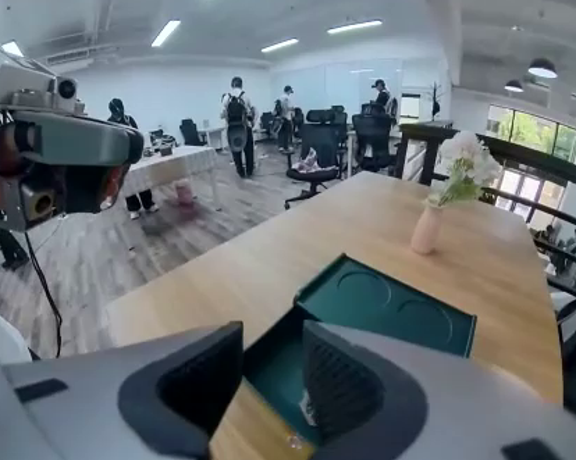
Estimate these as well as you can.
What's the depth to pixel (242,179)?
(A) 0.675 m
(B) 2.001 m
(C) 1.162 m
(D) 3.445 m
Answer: (D)
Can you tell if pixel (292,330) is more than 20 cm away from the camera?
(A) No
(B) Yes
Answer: (B)
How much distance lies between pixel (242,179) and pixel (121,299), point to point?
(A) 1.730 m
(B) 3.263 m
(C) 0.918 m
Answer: (B)
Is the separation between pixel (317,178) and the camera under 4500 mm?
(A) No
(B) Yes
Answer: (B)
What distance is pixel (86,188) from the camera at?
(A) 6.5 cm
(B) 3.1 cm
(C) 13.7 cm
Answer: (C)
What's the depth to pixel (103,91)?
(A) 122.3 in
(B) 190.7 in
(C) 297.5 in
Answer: (A)
